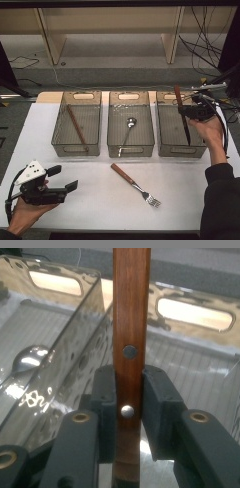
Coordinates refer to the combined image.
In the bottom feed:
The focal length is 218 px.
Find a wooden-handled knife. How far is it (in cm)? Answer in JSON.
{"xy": [129, 323], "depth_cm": 8.1}
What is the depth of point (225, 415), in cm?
23.0
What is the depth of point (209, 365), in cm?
26.2
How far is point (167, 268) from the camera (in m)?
1.496
